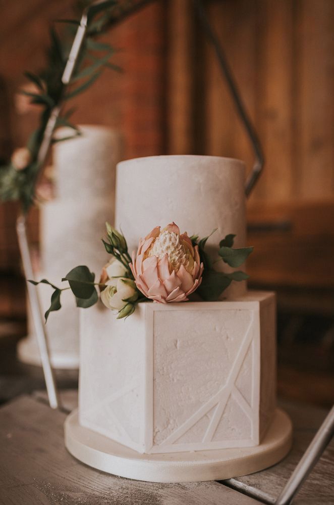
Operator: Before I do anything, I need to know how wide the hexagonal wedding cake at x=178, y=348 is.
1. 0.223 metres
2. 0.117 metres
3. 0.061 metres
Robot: 1. 0.223 metres
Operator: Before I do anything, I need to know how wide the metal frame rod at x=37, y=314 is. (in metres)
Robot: 0.014 metres.
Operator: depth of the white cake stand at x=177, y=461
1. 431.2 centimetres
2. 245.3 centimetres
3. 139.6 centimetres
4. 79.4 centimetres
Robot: 4. 79.4 centimetres
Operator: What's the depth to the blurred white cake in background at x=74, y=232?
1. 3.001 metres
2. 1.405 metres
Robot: 2. 1.405 metres
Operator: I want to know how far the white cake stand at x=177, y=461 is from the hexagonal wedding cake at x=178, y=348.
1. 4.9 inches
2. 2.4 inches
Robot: 1. 4.9 inches
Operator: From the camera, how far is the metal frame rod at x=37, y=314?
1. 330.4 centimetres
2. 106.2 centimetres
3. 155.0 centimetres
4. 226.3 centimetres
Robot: 2. 106.2 centimetres
